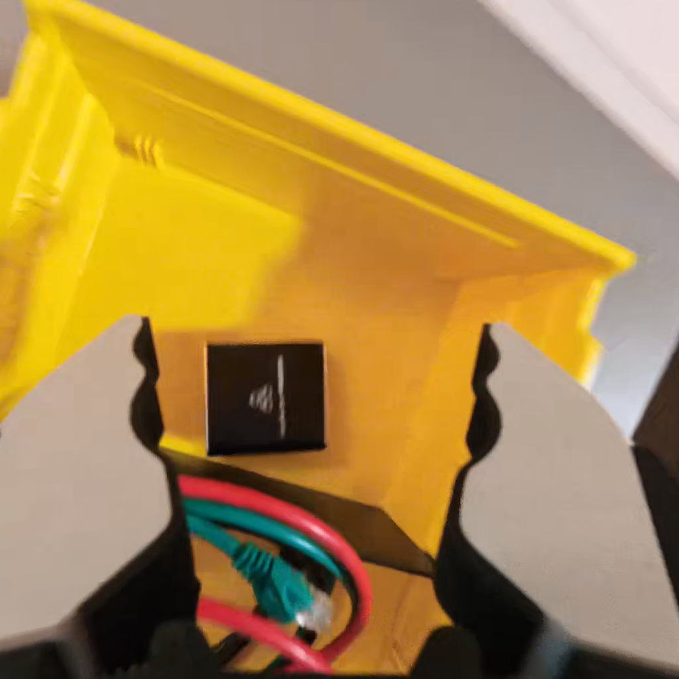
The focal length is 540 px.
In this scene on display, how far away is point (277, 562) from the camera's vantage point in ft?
0.596

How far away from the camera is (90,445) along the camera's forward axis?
0.276 feet

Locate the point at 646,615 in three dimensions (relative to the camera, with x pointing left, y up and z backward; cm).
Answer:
(-3.6, -3.3, -6.5)

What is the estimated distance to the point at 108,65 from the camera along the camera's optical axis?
0.560ft

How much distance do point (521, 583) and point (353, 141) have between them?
143mm

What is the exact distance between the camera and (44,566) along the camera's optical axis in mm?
66

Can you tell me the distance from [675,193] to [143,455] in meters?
0.345

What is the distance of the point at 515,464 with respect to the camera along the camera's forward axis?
8.6cm

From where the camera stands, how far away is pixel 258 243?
26.6 cm

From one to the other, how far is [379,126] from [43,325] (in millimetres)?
187

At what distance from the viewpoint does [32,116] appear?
0.163 m

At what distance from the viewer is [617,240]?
316 mm

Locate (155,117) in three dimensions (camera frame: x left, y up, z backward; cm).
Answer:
(7.0, 8.4, -20.0)

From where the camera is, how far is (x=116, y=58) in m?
0.165

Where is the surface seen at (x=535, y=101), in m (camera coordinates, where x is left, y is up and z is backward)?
(-0.104, 0.128, -0.296)
